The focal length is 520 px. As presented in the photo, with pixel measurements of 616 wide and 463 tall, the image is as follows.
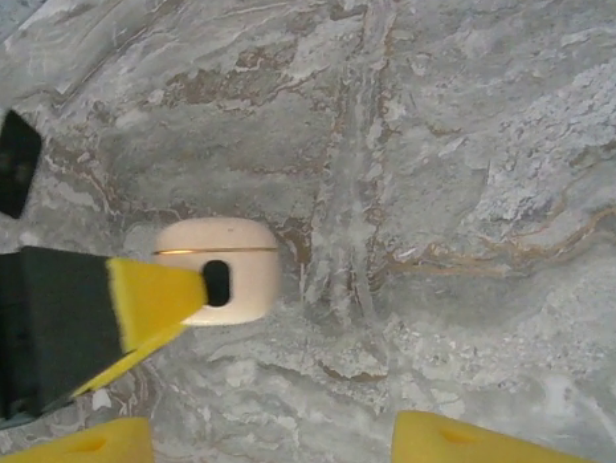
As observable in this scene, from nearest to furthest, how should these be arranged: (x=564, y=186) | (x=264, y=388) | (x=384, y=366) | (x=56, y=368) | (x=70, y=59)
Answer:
(x=56, y=368) < (x=564, y=186) < (x=384, y=366) < (x=264, y=388) < (x=70, y=59)

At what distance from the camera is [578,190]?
9.40 inches

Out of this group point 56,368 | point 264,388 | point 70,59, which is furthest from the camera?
point 70,59

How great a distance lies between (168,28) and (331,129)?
0.621 feet

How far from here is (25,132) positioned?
215 millimetres

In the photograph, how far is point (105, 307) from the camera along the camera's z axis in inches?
7.07

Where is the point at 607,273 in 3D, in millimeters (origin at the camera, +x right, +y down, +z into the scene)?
(126, 18, 227)

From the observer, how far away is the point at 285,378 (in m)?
0.295

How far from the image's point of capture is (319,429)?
27.9 centimetres

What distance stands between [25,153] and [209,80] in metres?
0.181

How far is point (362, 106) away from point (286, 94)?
0.185 feet

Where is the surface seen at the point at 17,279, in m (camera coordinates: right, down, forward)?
(-0.105, 0.017, 0.178)

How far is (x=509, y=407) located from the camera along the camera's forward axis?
0.772 feet

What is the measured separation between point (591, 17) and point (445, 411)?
0.195 meters

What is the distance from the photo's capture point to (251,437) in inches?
11.80

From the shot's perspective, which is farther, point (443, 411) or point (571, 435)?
point (443, 411)

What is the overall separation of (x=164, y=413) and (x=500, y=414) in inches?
8.32

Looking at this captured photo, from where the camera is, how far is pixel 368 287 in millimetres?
280

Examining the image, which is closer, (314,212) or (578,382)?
(578,382)

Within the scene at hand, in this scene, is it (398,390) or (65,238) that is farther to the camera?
(65,238)

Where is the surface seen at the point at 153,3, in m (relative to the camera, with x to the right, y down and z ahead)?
(-0.130, -0.191, 0.427)

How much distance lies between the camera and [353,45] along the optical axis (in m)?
0.315

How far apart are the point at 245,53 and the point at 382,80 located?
0.362ft
